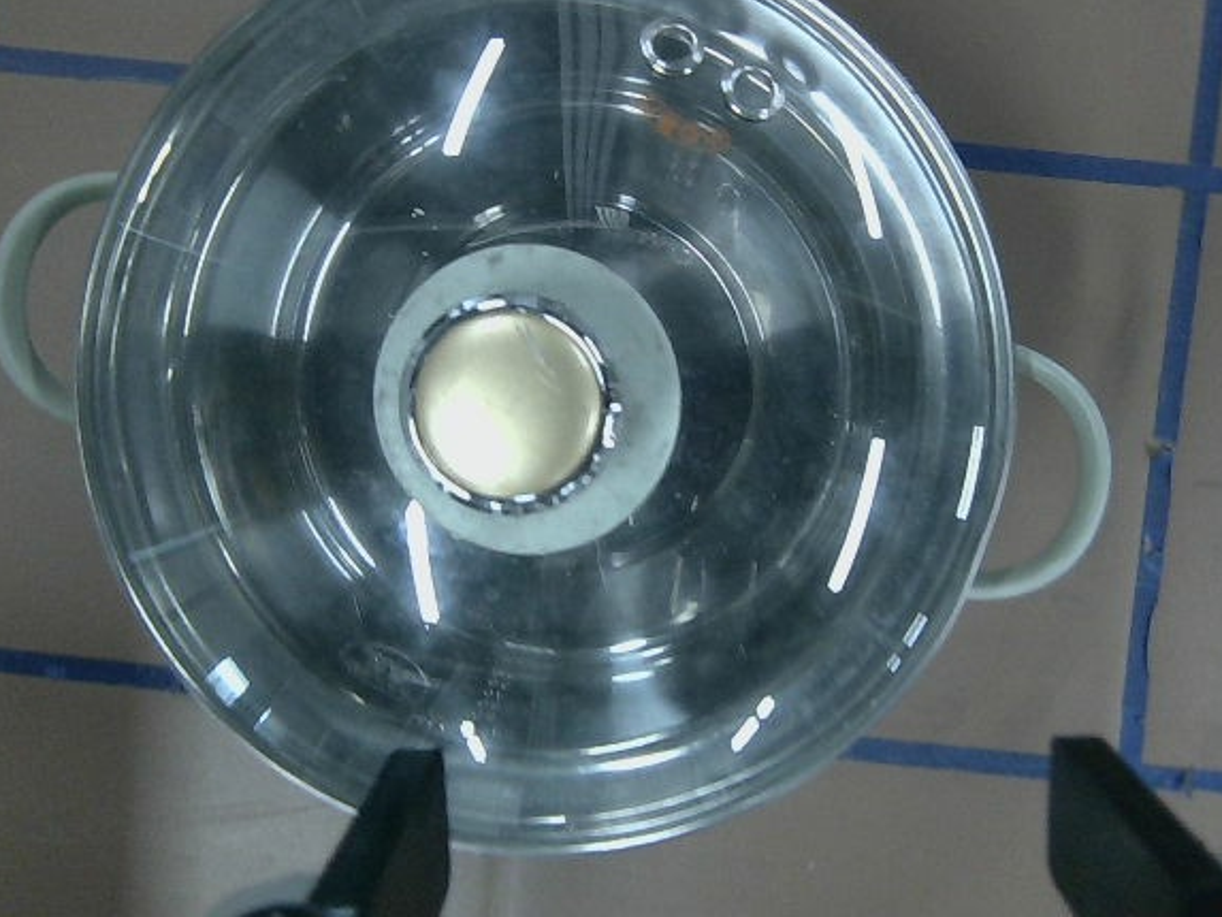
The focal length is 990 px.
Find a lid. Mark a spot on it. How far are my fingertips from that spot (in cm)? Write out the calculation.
Where the fingertips would meet: at (740, 762), depth ≈ 16.0 cm
Lid: at (547, 414), depth ≈ 19.6 cm
Ahead = object depth - fingertip depth = 19.6 - 16.0 = 3.6 cm
Right of the fingertips ≈ -3.6 cm
Down from the fingertips ≈ -5.6 cm
Distance = √(ahead² + right² + down²) = √(3.6² + (-3.6)² + (-5.6)²) = 7.6 cm
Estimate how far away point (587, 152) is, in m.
0.31
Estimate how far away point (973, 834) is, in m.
0.40
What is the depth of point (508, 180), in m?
0.31
